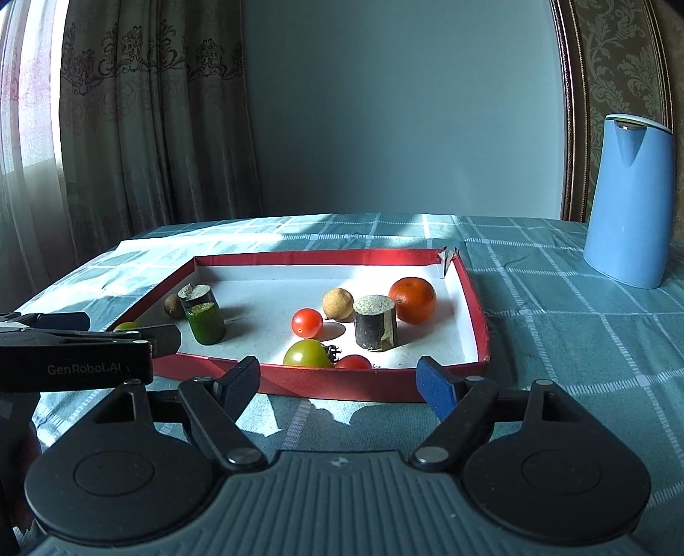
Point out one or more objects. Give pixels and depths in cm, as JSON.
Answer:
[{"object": "red tray", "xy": [367, 387], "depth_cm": 19.0}, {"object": "red-walled tray", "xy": [342, 382], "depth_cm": 19.0}, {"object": "desk", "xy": [555, 341], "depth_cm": 22.6}]

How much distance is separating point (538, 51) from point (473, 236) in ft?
2.58

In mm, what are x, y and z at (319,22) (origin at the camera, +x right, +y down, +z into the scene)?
(-78, -1014, 922)

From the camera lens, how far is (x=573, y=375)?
0.616ft

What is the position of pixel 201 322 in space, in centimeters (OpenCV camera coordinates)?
(-12.0, 3.2, 26.1)

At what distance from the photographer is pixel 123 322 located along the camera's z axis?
258 millimetres

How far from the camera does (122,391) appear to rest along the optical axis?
0.07 meters

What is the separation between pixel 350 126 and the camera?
3.523 ft

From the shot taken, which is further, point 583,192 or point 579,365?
point 583,192

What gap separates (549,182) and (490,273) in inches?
29.47

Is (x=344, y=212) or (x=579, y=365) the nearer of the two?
(x=579, y=365)

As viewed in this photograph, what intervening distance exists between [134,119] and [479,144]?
1098mm

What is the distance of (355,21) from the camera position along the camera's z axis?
87.2 cm

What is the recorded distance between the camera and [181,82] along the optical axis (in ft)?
2.77

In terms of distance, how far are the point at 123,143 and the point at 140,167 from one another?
103 mm

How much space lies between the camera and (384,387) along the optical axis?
188mm

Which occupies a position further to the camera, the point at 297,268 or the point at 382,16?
the point at 382,16

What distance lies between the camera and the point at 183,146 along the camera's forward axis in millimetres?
940
